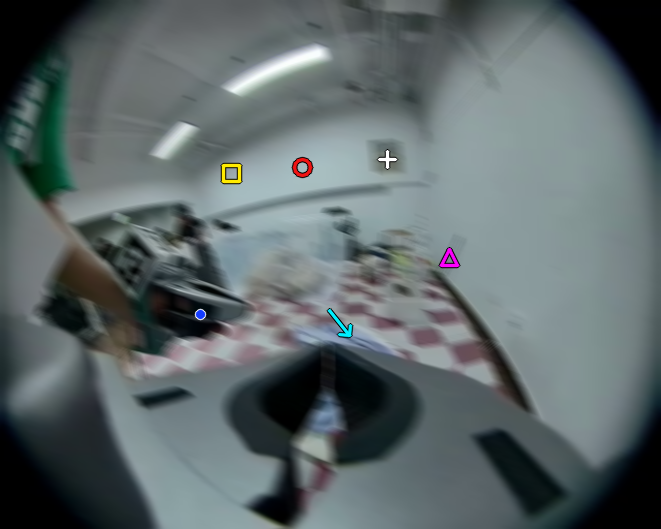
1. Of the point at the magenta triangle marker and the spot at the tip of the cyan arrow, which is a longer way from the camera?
the point at the magenta triangle marker
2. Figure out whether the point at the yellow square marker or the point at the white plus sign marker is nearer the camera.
the point at the white plus sign marker
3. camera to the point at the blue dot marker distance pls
15 cm
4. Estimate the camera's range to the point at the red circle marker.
264 cm
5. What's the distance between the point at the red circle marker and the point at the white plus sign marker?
154 cm
